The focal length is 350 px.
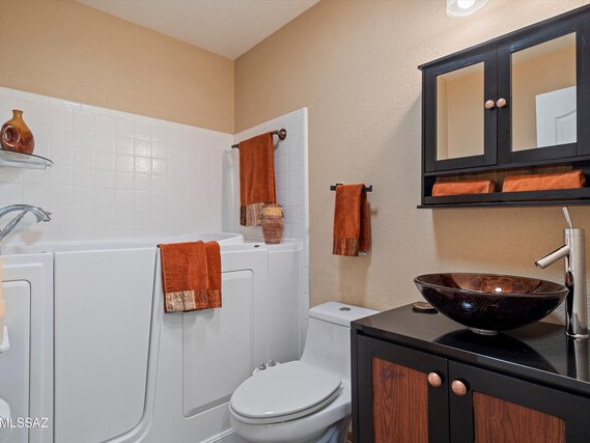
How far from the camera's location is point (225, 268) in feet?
6.25

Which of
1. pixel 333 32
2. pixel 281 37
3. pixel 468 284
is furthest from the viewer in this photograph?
pixel 281 37

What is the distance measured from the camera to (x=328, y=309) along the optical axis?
1.87 meters

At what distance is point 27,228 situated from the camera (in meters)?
1.99

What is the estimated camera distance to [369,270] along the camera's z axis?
6.10ft

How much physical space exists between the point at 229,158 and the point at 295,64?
3.08 ft

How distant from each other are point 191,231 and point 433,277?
6.16 feet

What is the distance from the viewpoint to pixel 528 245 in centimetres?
130

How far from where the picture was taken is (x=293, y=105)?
2.35 meters

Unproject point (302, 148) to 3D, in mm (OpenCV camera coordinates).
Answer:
(46, -471, 2257)

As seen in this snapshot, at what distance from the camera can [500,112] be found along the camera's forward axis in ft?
4.29

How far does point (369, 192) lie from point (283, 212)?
729 mm

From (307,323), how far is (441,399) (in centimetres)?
127

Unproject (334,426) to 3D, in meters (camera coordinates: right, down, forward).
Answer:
(0.18, 0.93, 1.59)

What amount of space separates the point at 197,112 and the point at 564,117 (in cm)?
235

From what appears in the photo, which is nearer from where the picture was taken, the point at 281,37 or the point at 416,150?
the point at 416,150

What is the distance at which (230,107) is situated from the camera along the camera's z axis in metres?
2.95

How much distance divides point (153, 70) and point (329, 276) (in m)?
1.94

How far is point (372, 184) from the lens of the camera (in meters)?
1.85

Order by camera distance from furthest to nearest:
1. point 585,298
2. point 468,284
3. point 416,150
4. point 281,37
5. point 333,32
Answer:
point 281,37 > point 333,32 > point 416,150 > point 468,284 > point 585,298

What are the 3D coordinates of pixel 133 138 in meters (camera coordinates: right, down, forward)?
(-1.13, -0.58, 2.40)

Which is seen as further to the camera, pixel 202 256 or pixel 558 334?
pixel 202 256

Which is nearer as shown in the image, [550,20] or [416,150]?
[550,20]
